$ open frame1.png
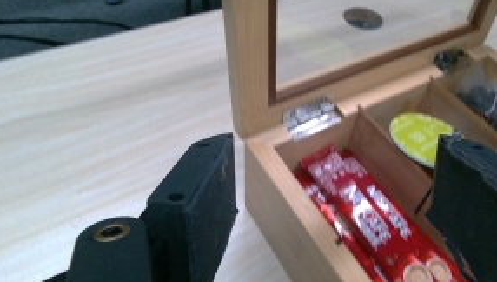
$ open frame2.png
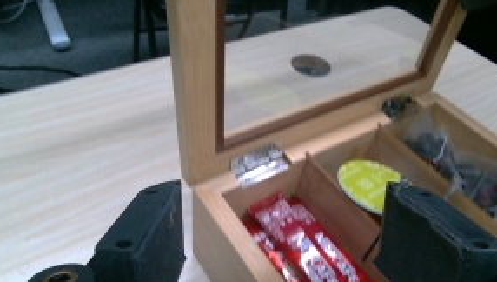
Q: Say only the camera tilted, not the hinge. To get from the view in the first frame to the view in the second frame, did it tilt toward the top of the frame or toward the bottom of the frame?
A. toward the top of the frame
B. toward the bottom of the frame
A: A
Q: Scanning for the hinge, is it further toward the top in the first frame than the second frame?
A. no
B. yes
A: B
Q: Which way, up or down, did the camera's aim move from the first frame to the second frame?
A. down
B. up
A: B
